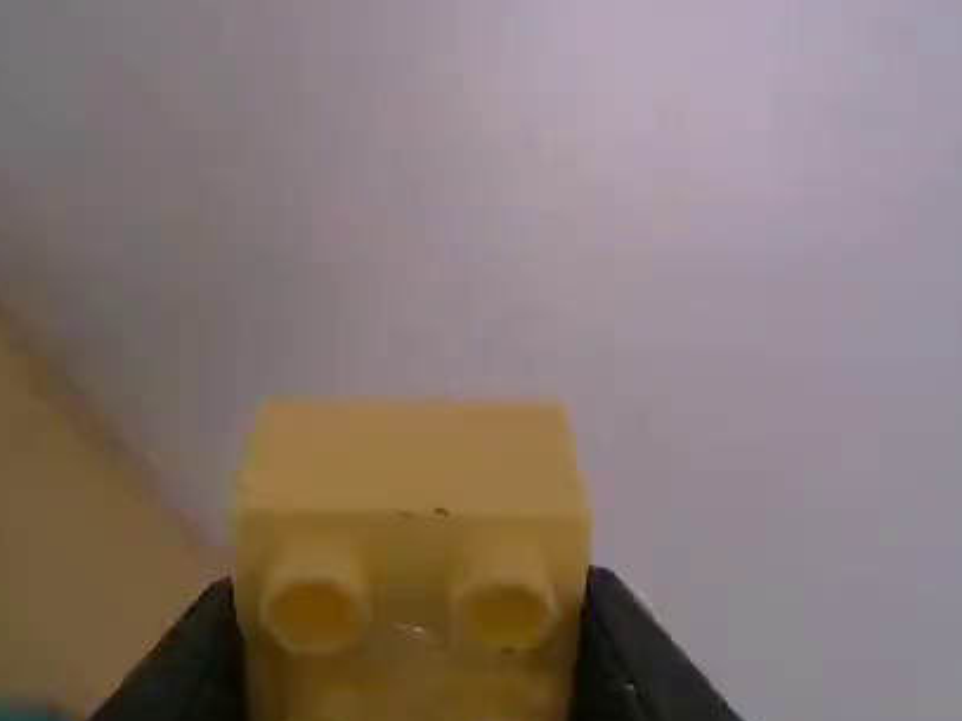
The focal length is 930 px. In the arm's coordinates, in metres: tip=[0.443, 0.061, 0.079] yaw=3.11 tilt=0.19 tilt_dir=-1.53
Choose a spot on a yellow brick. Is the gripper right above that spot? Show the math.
Yellow brick: at (412, 481)
Going straight down, the gripper lands at: (412, 625)
Error right in the picture ~ -0.001 m
Error up in the picture ~ 0.019 m
Picture right, in the arm's axes = (cos(yaw), sin(yaw)) = (cos(3.11), sin(3.11)) = (-1.000, 0.032)
Picture up, in the arm's axes = (-sin(yaw), cos(yaw)) = (-0.032, -1.000)
Move = error right * picture right + error up * picture up = -0.001 * (-1.000, 0.032) + 0.019 * (-0.032, -1.000) = (0.000, -0.019) m
New position = tip + move = (0.443, 0.061) + (0.000, -0.019) = (0.443, 0.042) m
Length of the move = sqrt(0.000**2 + (-0.019)**2) = 0.019 m
Lined up (within 0.02 m)? 0.019 < 0.02, so yes
